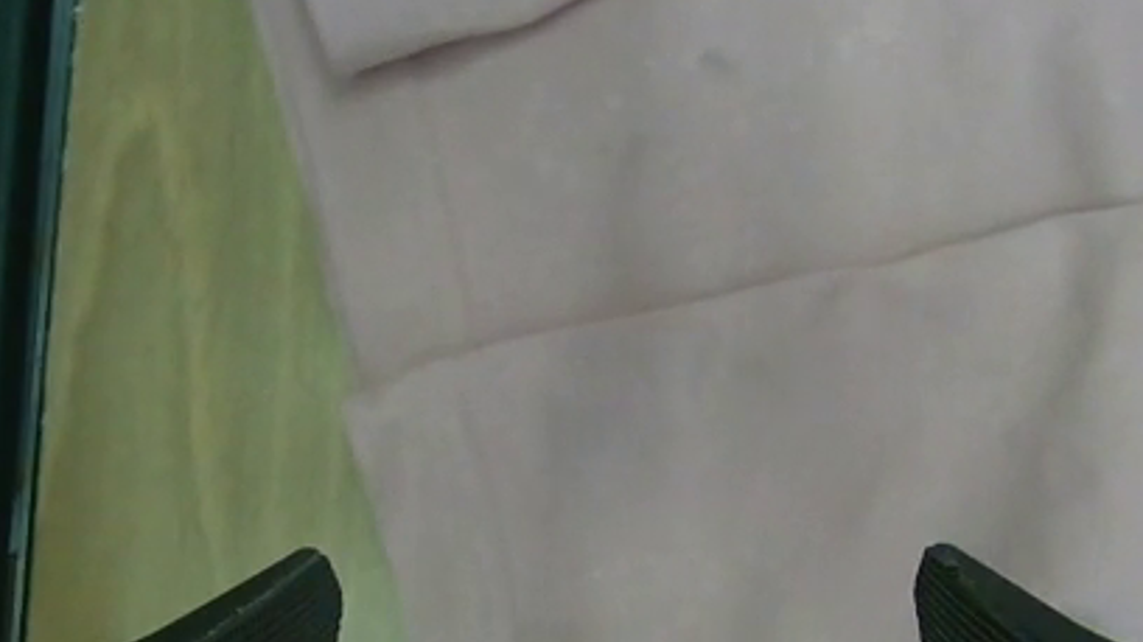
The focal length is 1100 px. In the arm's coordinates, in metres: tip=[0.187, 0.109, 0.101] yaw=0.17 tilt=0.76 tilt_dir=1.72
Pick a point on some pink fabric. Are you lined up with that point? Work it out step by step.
Pink fabric: pixel (1057, 206)
Where the gripper would land, going straight down: (630, 472)
Gap right in the picture ≈ 0.092 m
Gap up in the picture ≈ 0.055 m
Picture right, in the arm's axes = (cos(yaw), sin(yaw)) = (cos(0.17), sin(0.17)) = (0.986, 0.169)
Picture up, in the arm's axes = (-sin(yaw), cos(yaw)) = (-0.169, 0.986)
Move = gap right · picture right + gap up · picture up = 0.092 · (0.986, 0.169) + 0.055 · (-0.169, 0.986) = (0.081, 0.070) m
Target = tip + move = (0.187, 0.109) + (0.081, 0.070) = (0.268, 0.179) m
Length of the move = √(0.081² + 0.070²) = 0.107 m
Lined up (within 0.02 m)? 0.107 ≥ 0.02, so no
